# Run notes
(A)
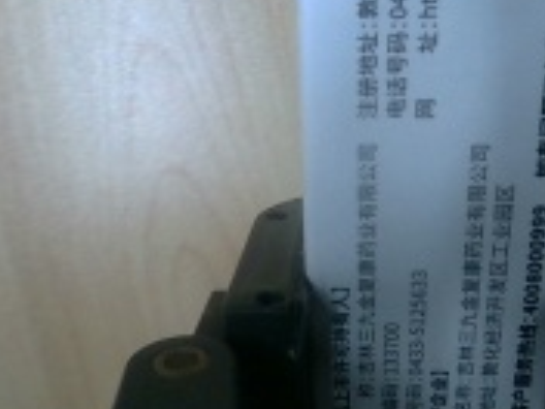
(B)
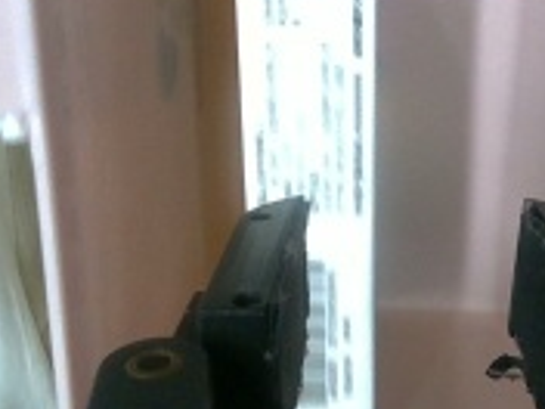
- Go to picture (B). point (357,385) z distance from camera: 15.6 centimetres
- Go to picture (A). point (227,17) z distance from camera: 15.6 centimetres
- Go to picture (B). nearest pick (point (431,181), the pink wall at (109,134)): the pink wall at (109,134)
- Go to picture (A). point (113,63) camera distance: 16.3 centimetres
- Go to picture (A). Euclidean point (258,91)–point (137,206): 4.3 centimetres
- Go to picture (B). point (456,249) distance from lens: 24.1 centimetres
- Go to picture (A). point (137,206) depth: 17.5 centimetres
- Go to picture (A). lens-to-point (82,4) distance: 15.9 centimetres
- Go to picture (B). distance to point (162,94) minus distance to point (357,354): 2.3 centimetres
